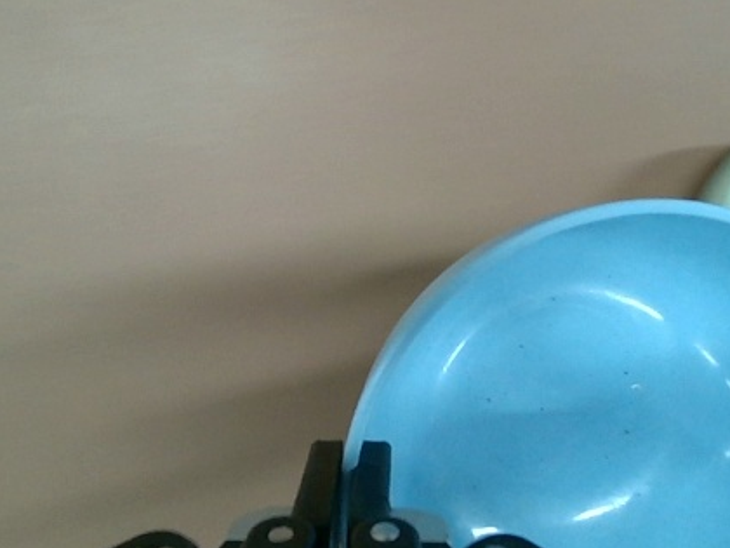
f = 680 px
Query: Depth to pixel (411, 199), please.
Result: ~32.1 cm
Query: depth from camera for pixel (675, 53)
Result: ~33.2 cm
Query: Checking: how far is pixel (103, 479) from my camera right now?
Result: ~31.8 cm
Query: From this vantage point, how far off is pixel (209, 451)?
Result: ~32.5 cm
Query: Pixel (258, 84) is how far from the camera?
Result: ~29.9 cm
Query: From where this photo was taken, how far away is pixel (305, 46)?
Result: ~29.9 cm
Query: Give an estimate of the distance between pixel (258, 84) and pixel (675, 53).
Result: ~21.2 cm
